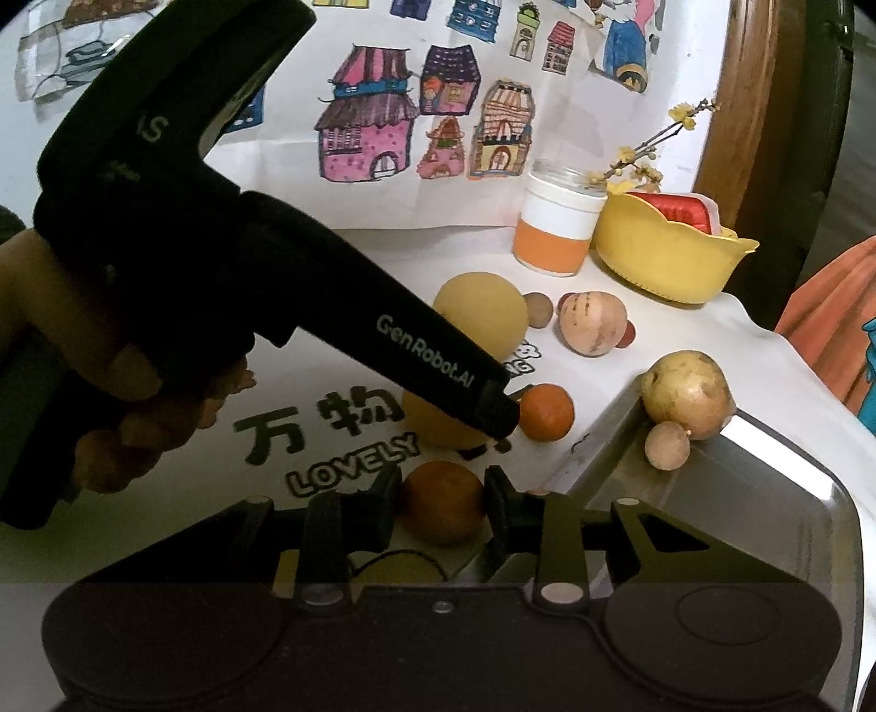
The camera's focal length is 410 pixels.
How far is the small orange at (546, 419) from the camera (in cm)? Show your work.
Actual span: about 3.0 cm
Opposite edges: (546, 383), (546, 442)
Apparent span = 442 - 383 = 59 px
Distance from the camera = focal length * actual span / apparent span = 410 * 3.0 / 59 = 20.8 cm
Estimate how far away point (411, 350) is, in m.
0.093
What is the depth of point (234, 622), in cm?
4.5
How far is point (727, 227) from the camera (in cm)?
43.9
